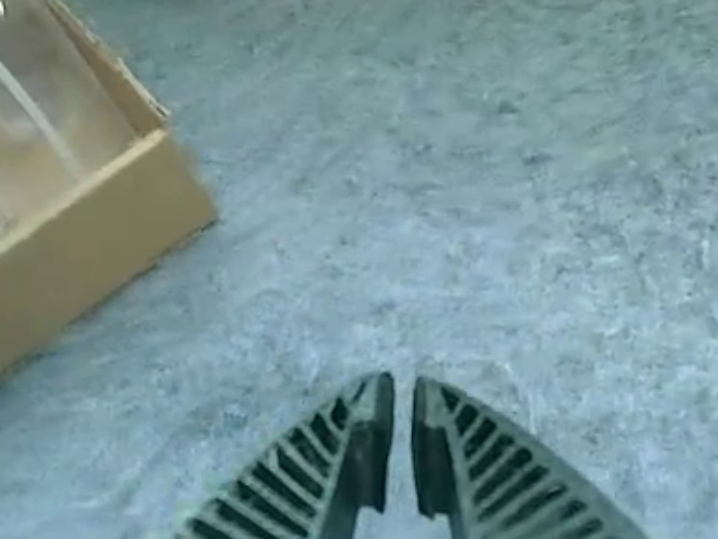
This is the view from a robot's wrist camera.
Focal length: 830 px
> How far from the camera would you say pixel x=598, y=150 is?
Somewhere near 26.6 cm.
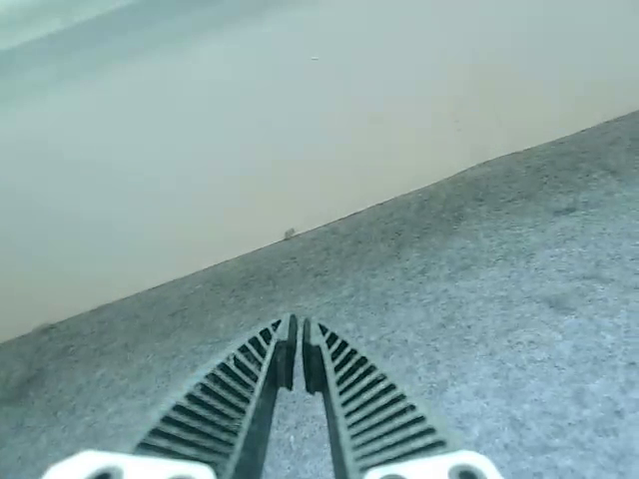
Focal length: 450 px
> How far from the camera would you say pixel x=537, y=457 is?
Somewhere near 20.4 cm.
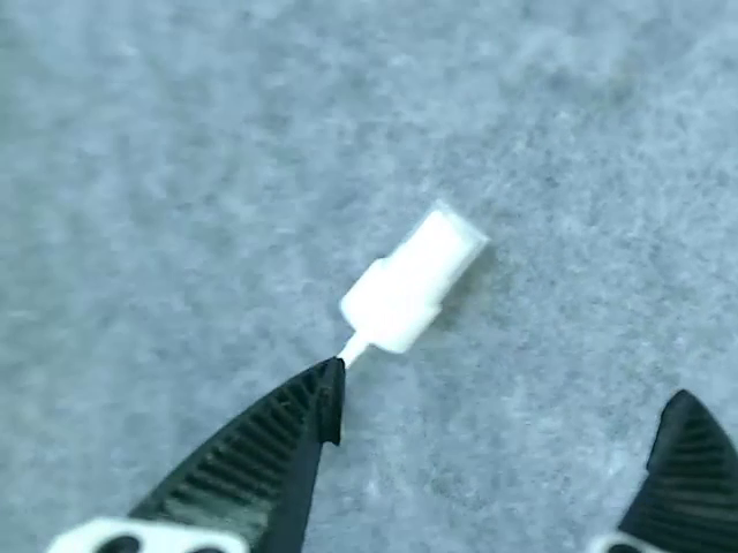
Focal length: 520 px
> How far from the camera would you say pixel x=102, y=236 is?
Somewhere near 16.2 cm.
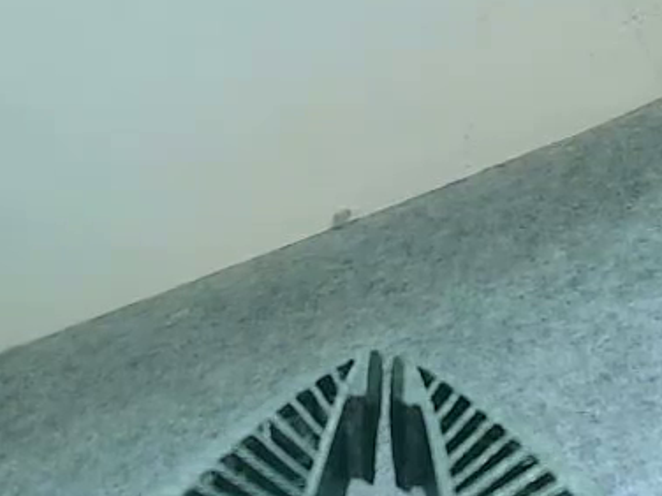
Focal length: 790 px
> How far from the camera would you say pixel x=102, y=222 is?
Somewhere near 46.2 cm.
